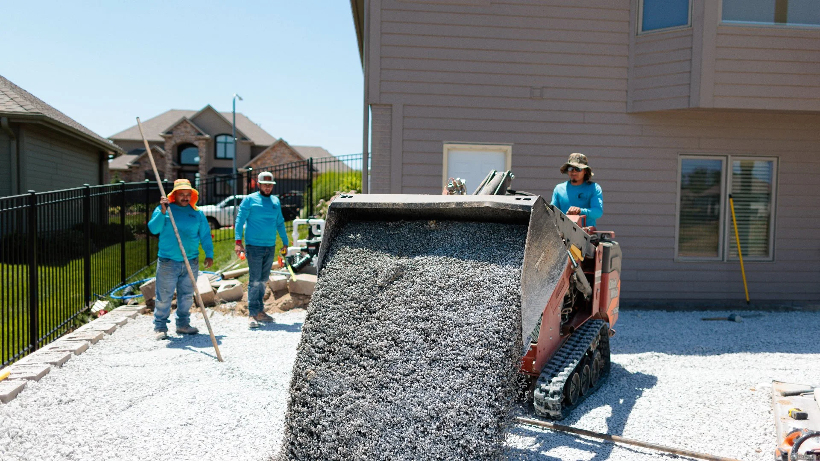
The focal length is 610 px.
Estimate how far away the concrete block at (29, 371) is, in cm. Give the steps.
Opposite edges: (10, 371), (49, 371)
True size ≈ 31.7 cm
Size in the image = 49 - 10 = 39 px
Depth = focal length · true size / size in the image = 610 · 31.7 / 39 = 495.8 cm
